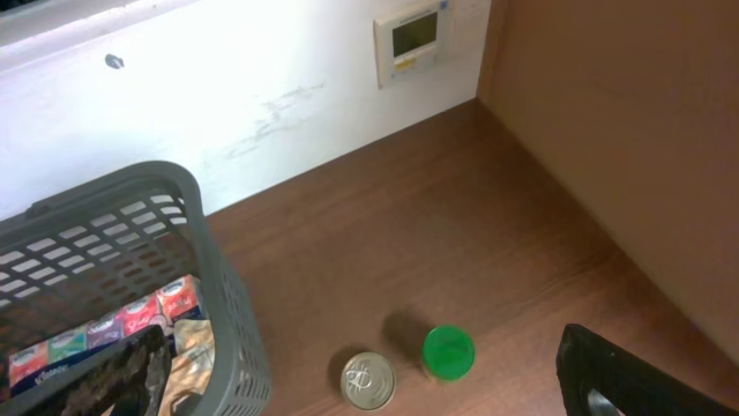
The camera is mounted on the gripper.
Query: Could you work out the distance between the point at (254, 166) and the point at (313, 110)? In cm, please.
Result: roughly 15.0 cm
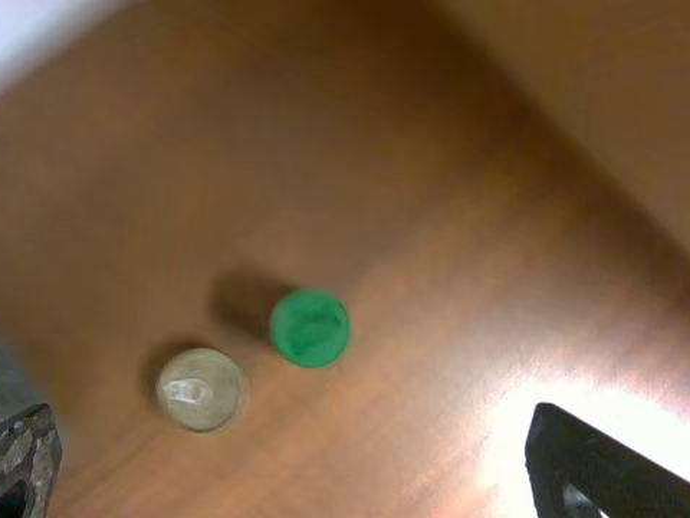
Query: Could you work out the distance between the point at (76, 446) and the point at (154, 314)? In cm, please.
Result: roughly 14.2 cm
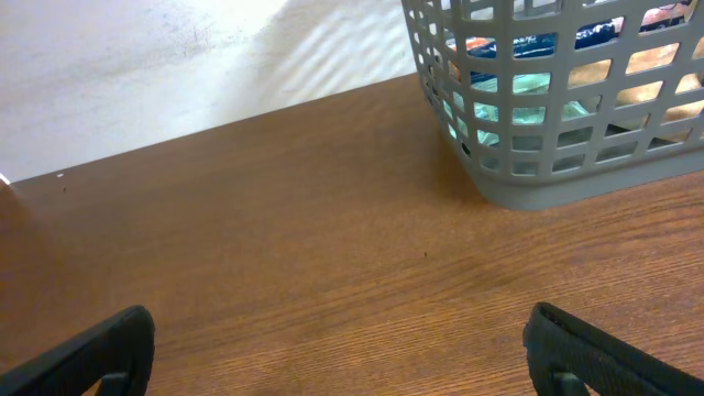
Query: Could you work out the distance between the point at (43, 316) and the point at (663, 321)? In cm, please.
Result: roughly 48.9 cm
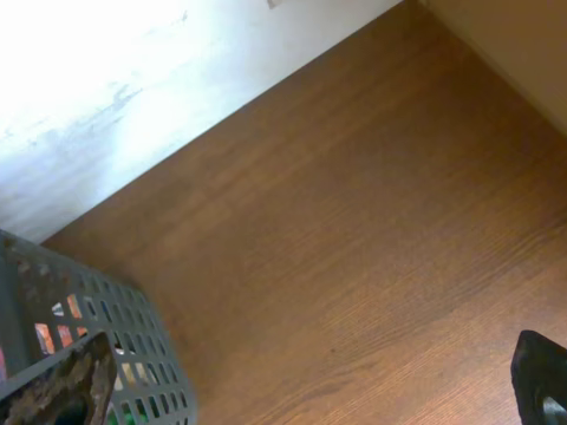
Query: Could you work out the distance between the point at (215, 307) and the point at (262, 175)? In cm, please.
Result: roughly 19.7 cm
